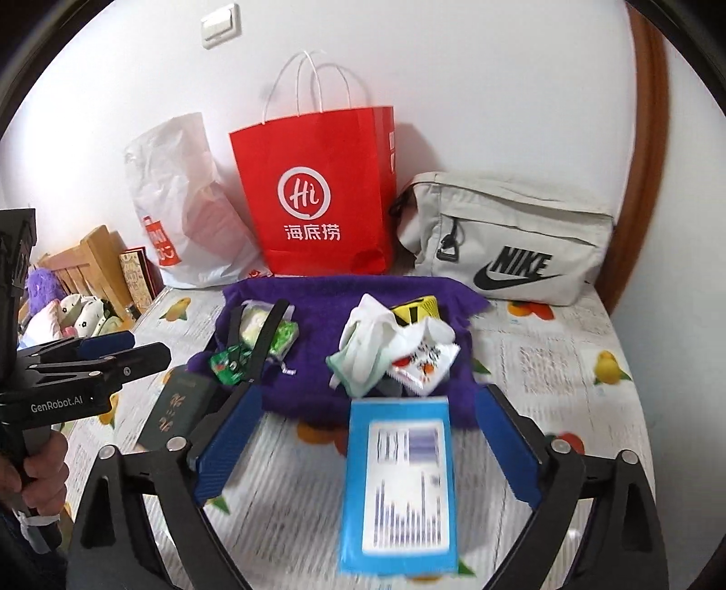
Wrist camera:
What is the true 3D distance from the surface at 409,246 to the surface at 327,194? -> 15.0 centimetres
The surface at 160,264 is how far from the camera? -> 42.9 centimetres
From the camera, how far is the surface at 537,270? -> 35.0 centimetres
For this photo, is the surface at 409,246 or the surface at 549,257 closer to the camera? -> the surface at 549,257
Between the surface at 340,380 and the surface at 327,194, what's closest to the camera? -> the surface at 340,380
